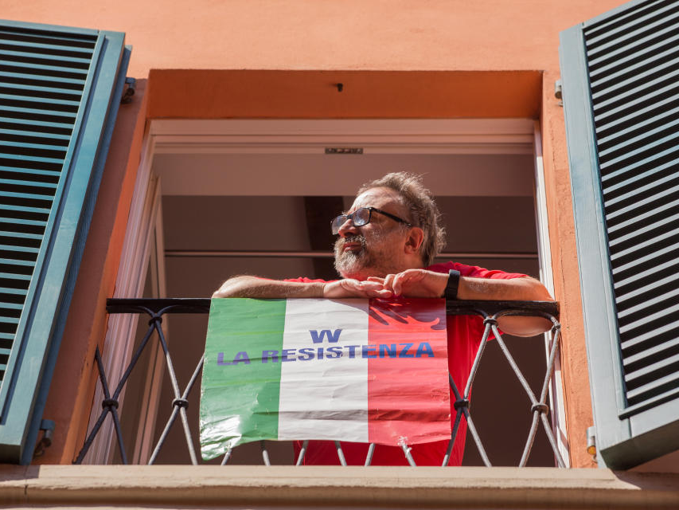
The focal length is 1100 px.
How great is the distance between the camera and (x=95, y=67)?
4806 mm

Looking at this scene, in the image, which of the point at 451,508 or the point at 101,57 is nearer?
the point at 451,508

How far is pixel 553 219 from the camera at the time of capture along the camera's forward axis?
462cm

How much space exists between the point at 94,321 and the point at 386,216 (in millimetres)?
1475

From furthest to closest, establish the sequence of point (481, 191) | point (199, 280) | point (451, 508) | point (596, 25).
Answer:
1. point (199, 280)
2. point (481, 191)
3. point (596, 25)
4. point (451, 508)

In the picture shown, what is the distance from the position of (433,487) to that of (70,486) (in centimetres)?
113

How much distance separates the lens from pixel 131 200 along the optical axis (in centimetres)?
497

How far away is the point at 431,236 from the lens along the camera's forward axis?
5.16m

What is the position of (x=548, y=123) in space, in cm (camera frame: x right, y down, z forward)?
(94, -59, 493)

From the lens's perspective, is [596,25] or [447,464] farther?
[596,25]

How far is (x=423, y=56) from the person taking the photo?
5.23 m

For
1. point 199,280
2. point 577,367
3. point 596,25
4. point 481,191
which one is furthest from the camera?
point 199,280

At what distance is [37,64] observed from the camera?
15.7 feet

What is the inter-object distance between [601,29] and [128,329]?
2.45 m

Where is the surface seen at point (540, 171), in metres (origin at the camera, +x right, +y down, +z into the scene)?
(0.91, -0.38, 4.99)

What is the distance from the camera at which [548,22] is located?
5385 mm

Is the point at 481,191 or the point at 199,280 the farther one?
the point at 199,280

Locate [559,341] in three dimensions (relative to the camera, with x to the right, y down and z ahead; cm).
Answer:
(83, 33, 415)

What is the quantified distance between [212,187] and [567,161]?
6.47 ft

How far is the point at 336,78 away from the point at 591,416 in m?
2.17

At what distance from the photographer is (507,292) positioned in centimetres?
423

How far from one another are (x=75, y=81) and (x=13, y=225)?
2.90ft

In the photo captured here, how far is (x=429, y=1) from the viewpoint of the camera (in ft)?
18.1
